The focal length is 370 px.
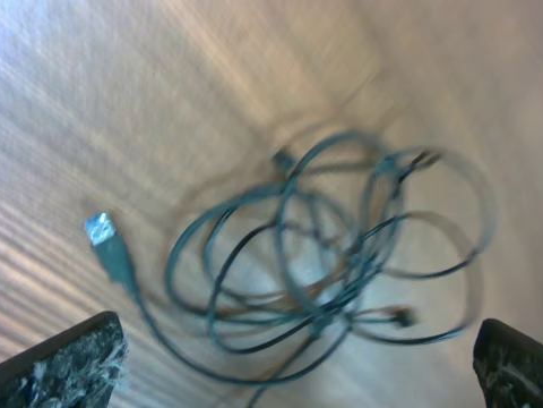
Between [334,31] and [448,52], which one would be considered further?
[448,52]

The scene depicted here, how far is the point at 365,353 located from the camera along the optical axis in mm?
314

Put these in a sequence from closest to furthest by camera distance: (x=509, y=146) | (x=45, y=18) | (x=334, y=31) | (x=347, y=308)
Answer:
(x=45, y=18), (x=334, y=31), (x=347, y=308), (x=509, y=146)

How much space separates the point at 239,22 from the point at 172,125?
0.070 m

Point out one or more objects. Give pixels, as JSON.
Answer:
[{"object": "cables", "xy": [326, 261]}]

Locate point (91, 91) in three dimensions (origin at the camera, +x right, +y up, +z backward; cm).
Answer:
(-8.9, 5.6, -18.9)

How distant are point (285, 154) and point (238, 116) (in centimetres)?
4.0

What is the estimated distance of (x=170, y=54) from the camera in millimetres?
199

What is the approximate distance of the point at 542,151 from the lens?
0.358 m

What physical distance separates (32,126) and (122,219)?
61 mm

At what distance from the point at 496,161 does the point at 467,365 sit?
0.229 meters

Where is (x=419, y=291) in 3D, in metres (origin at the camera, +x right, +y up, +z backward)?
(0.136, -0.081, -0.326)

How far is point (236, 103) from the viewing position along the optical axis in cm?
21.9

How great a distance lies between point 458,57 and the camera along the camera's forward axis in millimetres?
282

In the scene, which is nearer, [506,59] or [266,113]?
[266,113]

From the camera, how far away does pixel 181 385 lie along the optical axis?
247 mm

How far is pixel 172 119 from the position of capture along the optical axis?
0.207m

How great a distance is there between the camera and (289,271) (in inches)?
10.29
